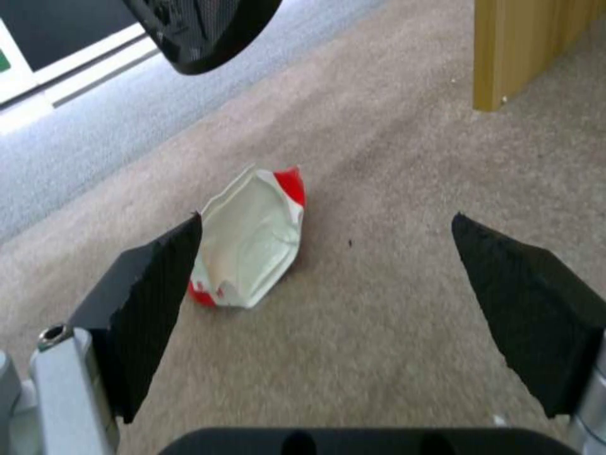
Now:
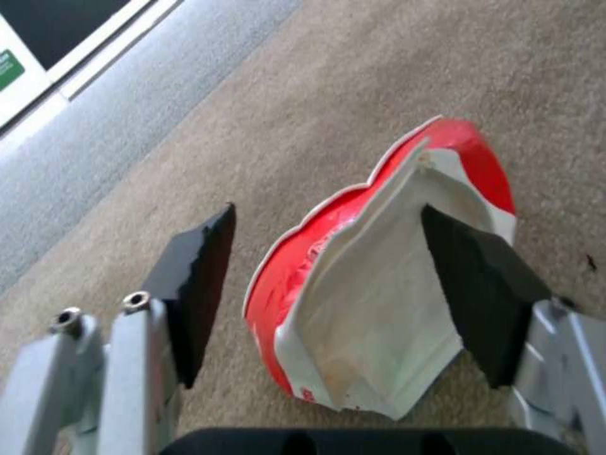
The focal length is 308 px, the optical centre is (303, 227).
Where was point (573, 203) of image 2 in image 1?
[356, 218]
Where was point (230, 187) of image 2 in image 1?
[189, 194]
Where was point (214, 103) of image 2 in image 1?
[189, 135]
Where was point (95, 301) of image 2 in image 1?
[75, 260]
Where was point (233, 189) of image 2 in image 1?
[191, 195]
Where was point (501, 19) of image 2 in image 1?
[370, 118]
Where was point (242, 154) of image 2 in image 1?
[202, 174]
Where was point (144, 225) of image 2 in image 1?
[121, 213]
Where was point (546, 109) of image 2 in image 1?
[367, 172]
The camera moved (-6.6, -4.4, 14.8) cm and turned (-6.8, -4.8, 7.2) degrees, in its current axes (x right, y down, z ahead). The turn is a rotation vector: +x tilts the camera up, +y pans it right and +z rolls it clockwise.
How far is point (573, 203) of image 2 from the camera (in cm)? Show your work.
Match in image 1: (356, 218)
Lens distortion: small
Corrected for the turn = (356, 218) rotated by (6.8, 4.8, -7.2) degrees = (380, 172)
Disparity in x = 380 - 573 = -193 px
Pixels from centre = 380 - 303 = 77 px
Depth = (focal length * move right - pixels from centre * move ahead) / disparity = (308 * (-6.6) - 77 * 14.8) / (-193) = (-2032.8 - 1139.6) / (-193) = -3172.4 / (-193) = 16.4 cm
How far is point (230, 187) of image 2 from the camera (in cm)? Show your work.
Match in image 1: (189, 194)
Lens distortion: small, but non-square pixels can throw off triangulation
Depth by eye ~ 35.8 cm
